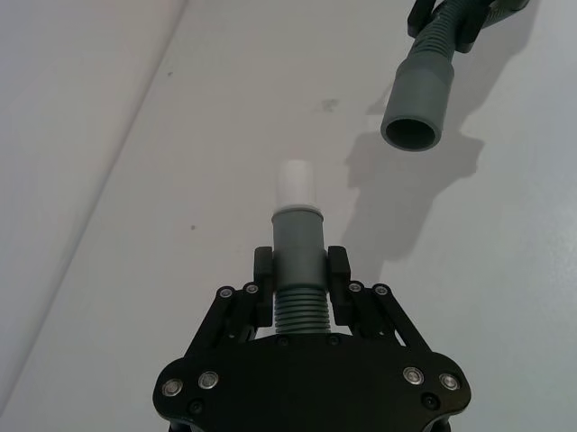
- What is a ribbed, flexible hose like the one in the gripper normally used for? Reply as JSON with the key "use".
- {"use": "carrying air or liquid from one place to another"}
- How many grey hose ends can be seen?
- Two
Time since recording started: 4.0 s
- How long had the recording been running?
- The recording had been running for 4.0 s.
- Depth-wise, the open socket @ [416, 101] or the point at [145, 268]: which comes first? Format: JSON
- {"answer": "open socket @ [416, 101]"}
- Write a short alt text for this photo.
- Black gripper jaws hold ribbed grey tubing with a white tip over a pale surface.
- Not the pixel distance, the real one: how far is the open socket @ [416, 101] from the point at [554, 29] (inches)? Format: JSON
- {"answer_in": 8.4}
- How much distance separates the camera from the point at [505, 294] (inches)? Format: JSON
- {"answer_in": 8.4}
